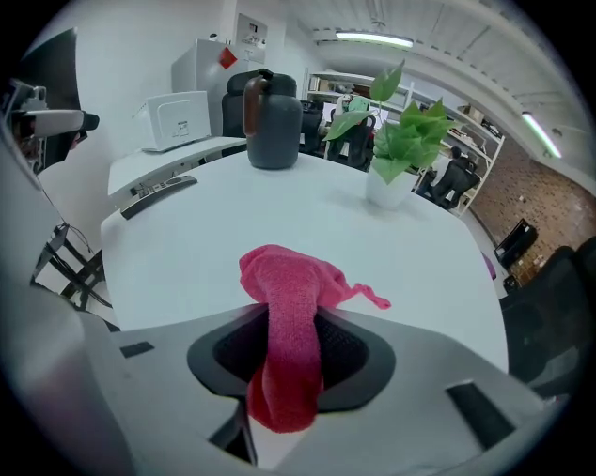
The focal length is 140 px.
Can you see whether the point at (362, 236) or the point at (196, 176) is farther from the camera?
point at (196, 176)

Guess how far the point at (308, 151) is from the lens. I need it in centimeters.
205.9

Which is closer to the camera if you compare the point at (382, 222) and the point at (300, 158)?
point at (382, 222)

